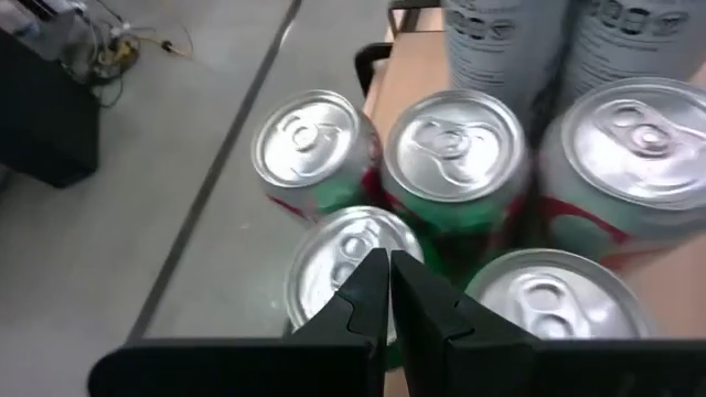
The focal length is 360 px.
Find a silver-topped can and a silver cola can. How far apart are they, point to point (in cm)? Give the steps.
Silver-topped can: pixel (457, 161), depth: about 14.1 cm
Silver cola can: pixel (314, 153), depth: about 16.3 cm
Offset in the image plane: about 5.9 cm
Depth offset = 16.3 - 14.1 = 2.2 cm
Distance = sqrt(offset in the image plane^2 + depth offset^2) = sqrt(5.9^2 + 2.2^2) = 6.3 cm
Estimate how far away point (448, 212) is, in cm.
14.0
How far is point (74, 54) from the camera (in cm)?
244.1
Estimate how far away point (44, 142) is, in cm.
167.1
